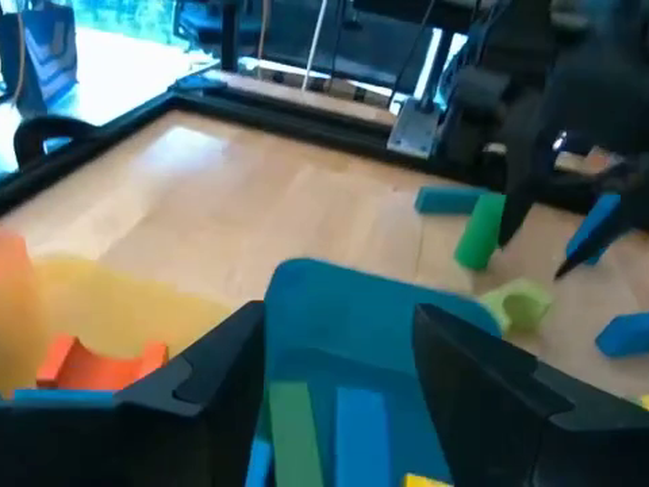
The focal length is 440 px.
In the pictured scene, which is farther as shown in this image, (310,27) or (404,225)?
(310,27)

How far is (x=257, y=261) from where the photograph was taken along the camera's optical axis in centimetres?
35.1

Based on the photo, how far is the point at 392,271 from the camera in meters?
0.37

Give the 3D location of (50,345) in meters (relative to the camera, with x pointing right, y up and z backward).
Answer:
(-0.147, -0.055, -0.222)

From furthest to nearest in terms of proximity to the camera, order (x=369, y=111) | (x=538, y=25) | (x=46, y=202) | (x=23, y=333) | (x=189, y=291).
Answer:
(x=369, y=111), (x=538, y=25), (x=46, y=202), (x=189, y=291), (x=23, y=333)

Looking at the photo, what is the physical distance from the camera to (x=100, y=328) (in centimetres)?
24.4

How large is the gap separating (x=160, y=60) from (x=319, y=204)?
125.19 inches

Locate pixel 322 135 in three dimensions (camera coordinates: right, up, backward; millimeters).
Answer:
(-4, 129, -531)

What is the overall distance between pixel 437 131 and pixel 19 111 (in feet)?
8.39

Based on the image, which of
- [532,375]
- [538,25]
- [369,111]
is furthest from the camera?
[369,111]

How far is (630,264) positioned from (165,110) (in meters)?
0.54

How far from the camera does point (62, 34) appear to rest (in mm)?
2396

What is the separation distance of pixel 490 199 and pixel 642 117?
0.17 m

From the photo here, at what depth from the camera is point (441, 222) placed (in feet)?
1.46

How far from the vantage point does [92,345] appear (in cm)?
25.0

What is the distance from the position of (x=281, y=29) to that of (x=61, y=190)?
7.810 ft

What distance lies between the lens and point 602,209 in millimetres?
401

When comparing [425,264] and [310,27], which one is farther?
[310,27]

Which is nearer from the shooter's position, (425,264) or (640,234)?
(425,264)

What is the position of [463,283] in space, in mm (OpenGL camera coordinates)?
(114, -33, -373)

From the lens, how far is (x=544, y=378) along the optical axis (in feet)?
0.23

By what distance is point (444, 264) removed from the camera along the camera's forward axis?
39.0cm

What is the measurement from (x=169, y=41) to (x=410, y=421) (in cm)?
334.7
